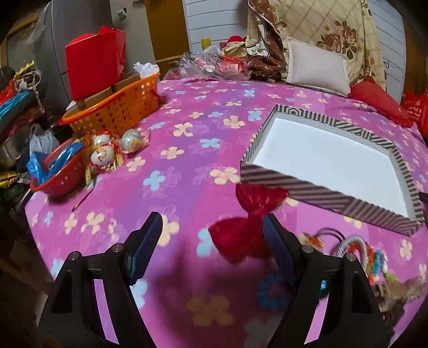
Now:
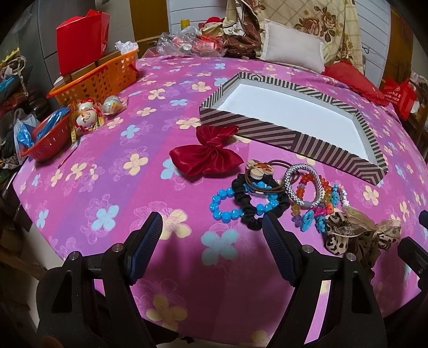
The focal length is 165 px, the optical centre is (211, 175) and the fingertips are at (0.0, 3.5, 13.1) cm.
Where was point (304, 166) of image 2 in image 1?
[355, 238]
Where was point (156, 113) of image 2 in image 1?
[184, 156]
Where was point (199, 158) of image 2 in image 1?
[244, 236]
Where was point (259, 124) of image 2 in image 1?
[311, 187]
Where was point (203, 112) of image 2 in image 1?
[245, 168]
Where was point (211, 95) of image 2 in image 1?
[252, 143]
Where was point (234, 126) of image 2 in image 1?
[283, 190]
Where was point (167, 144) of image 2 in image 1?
[201, 205]
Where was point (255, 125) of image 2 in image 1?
[306, 188]
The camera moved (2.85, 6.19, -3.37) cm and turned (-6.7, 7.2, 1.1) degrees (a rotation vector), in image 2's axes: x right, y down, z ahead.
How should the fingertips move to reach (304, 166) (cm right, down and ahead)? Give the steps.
In image 1: (355, 238)
Lens distortion: too large to triangulate
Estimated depth ≈ 17.8 cm
Right of the camera ≈ 11.2 cm
Down from the camera ≈ -1.1 cm
Offset = (right, down, depth) - fingertips = (11.2, -1.1, 17.8) - (0.0, 3.5, 13.1) = (11.2, -4.6, 4.7) cm
Would closing now pinch that exact spot? no
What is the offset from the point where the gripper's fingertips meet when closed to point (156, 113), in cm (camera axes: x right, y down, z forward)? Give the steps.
In image 1: (184, 156)
Lens distortion: too large to triangulate
Estimated depth ≈ 30.3 cm
Right of the camera ≈ -11.1 cm
Down from the camera ≈ -12.5 cm
Offset = (right, down, depth) - fingertips = (-11.1, -12.5, 30.3) - (0.0, 3.5, 13.1) = (-11.1, -16.0, 17.2) cm
Would closing now pinch that exact spot? no
